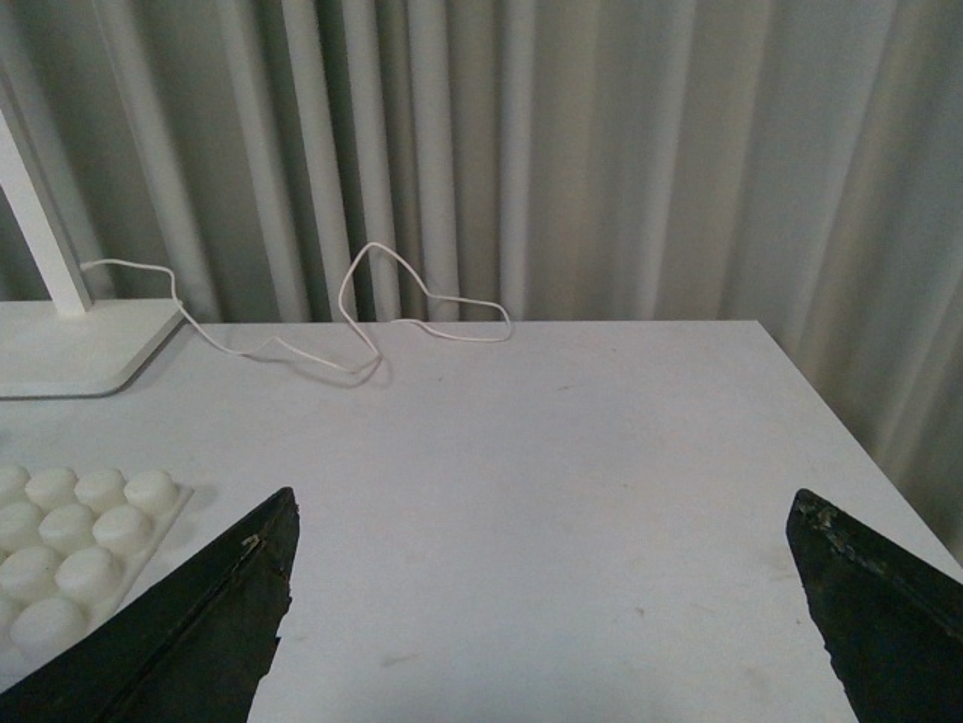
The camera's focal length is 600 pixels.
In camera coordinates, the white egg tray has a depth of thirty-two centimetres.
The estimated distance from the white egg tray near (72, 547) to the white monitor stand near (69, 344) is twenty-nine centimetres.
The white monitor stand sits fifty-four centimetres from the camera.
